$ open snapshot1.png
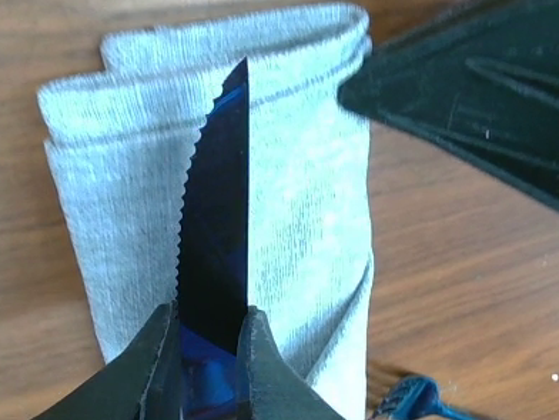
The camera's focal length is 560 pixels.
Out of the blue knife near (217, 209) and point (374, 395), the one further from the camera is point (374, 395).
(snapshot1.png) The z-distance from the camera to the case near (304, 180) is 16.2 centimeters.
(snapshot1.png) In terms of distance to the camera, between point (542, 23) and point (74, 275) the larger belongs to point (74, 275).
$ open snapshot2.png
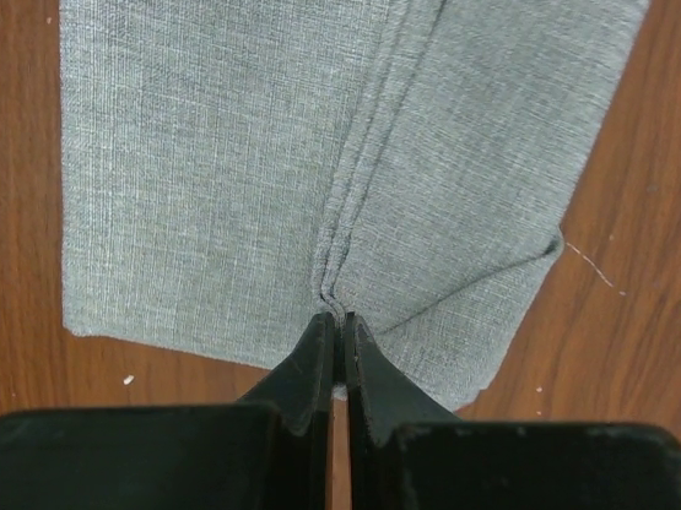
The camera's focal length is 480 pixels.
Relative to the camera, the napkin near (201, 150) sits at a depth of 17.0 centimeters.
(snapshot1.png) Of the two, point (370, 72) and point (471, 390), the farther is point (471, 390).
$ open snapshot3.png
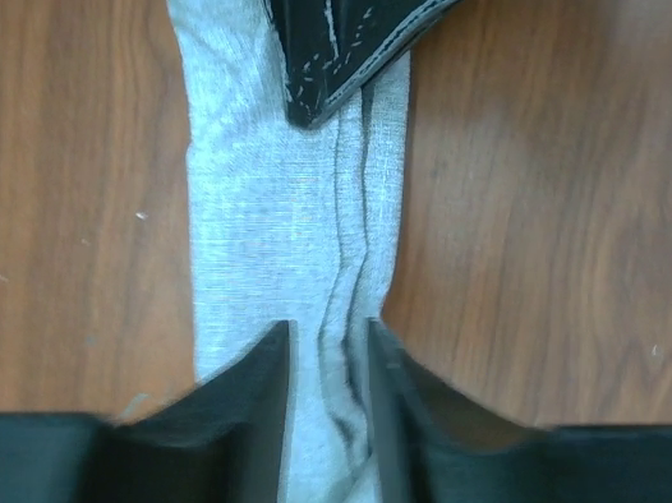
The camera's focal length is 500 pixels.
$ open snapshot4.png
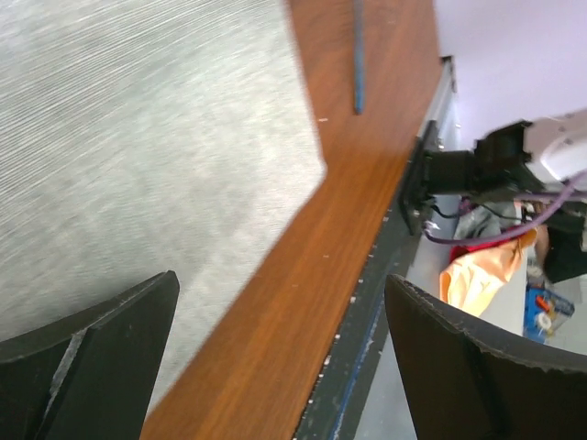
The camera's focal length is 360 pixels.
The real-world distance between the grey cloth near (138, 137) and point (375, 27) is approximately 31.6 centimeters.
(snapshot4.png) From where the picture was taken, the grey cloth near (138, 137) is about 14.8 centimeters away.
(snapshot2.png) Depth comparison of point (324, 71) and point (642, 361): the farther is point (642, 361).
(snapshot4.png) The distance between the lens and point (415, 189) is 48.6 centimeters.
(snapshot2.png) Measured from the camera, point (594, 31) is 14.9 centimeters away.
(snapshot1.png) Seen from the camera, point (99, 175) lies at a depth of 13.5 centimeters.
